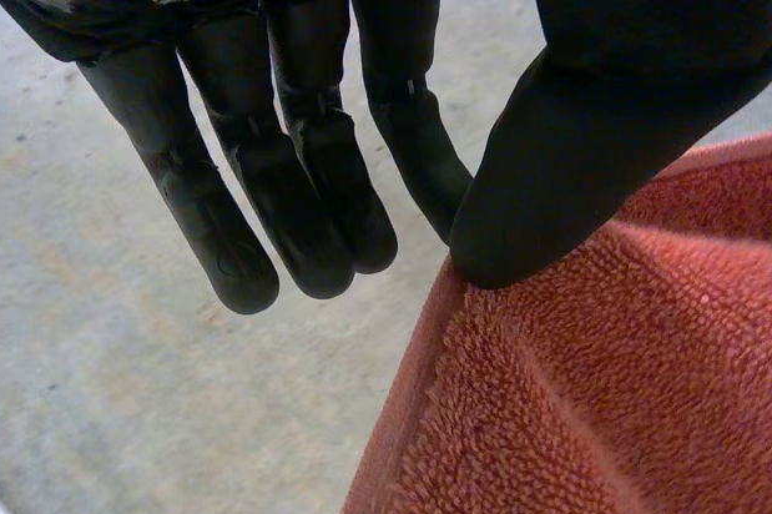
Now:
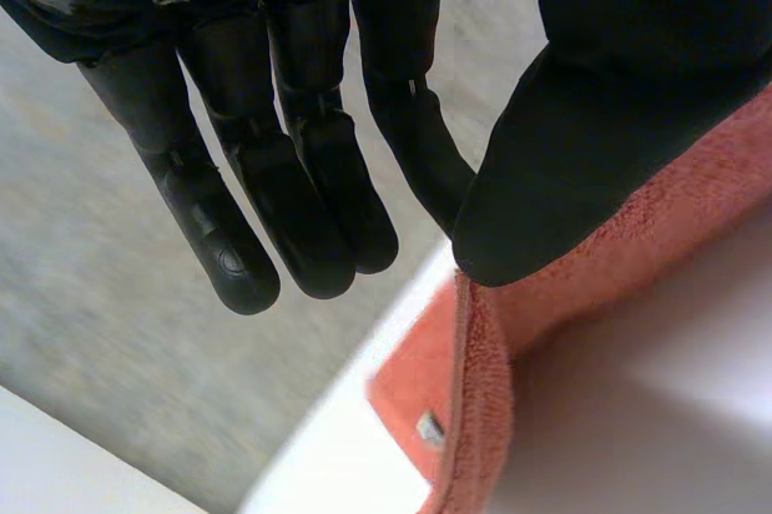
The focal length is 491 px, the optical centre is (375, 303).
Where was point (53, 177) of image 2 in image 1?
[155, 373]
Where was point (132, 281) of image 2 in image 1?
[202, 475]
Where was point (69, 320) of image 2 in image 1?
[136, 506]
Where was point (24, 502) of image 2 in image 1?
out of view
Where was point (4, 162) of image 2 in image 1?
[118, 356]
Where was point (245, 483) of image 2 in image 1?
out of view
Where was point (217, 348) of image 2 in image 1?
out of view
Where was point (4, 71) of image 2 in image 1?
[140, 282]
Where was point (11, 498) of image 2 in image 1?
out of view
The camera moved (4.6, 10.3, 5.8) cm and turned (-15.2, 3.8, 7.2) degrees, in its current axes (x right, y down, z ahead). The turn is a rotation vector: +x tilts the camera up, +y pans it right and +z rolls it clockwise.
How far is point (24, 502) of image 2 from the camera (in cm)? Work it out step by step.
Same point in image 1: out of view, so can't triangulate
Estimated depth ≈ 43.0 cm
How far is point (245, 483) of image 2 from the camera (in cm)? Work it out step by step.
Same point in image 1: out of view, so can't triangulate
Estimated depth ≈ 61.8 cm
